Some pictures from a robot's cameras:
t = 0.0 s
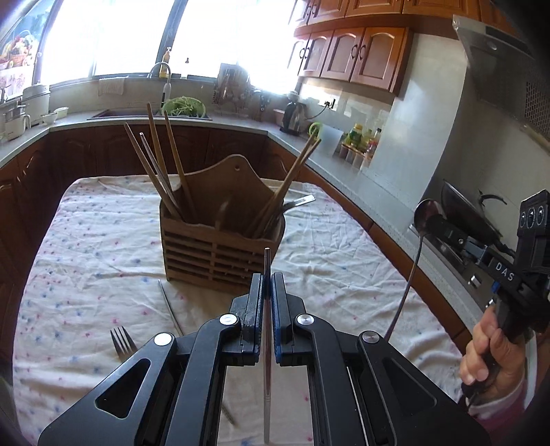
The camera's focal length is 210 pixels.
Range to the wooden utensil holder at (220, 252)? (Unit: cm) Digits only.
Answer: 25.5
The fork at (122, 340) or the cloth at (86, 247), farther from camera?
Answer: cloth
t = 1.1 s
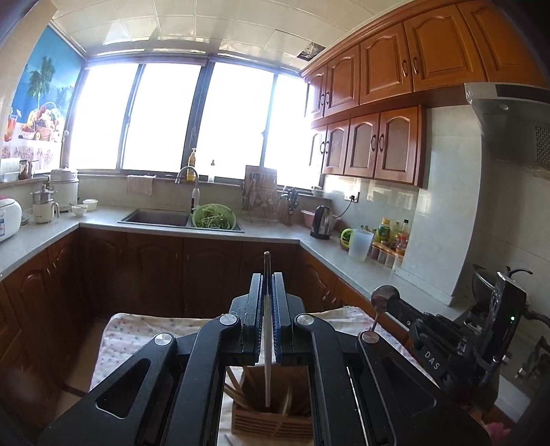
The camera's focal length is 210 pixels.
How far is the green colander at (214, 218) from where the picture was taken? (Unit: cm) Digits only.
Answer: 142.5
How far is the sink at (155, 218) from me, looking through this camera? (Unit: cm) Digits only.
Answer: 140.5
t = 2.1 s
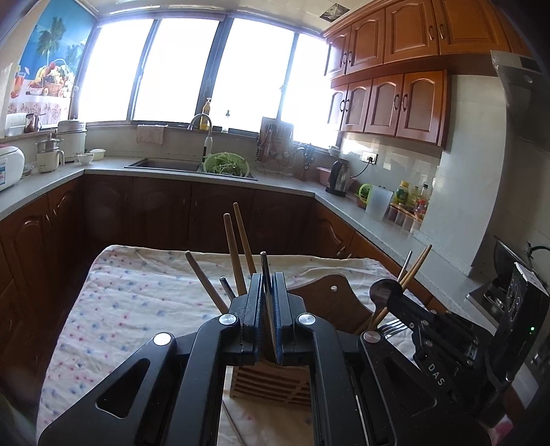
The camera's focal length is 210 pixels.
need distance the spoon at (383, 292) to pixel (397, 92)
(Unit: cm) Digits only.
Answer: 125.0
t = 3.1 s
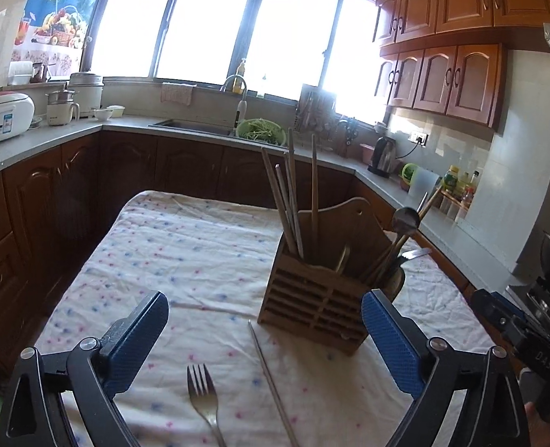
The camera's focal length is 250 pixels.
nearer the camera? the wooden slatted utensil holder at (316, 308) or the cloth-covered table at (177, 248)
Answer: wooden slatted utensil holder
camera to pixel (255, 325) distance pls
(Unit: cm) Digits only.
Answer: 31.3
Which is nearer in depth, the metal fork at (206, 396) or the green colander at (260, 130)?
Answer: metal fork
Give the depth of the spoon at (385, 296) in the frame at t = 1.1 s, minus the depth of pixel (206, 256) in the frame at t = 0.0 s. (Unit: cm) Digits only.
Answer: -5.9
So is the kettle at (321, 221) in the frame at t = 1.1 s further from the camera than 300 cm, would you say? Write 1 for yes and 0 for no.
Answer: 0
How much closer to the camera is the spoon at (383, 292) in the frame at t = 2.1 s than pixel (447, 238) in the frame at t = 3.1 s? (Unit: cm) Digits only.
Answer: 51.6
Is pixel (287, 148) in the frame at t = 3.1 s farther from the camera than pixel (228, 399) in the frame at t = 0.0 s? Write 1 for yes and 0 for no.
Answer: 1
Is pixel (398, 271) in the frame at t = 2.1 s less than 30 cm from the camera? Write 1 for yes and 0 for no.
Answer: 0
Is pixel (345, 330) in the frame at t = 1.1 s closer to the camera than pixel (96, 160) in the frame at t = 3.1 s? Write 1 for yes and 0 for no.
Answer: 1
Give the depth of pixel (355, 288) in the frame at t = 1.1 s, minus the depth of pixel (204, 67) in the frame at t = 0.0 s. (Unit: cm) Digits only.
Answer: -57.3
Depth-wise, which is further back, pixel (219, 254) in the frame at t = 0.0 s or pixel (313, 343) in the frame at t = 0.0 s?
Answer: pixel (219, 254) in the frame at t = 0.0 s
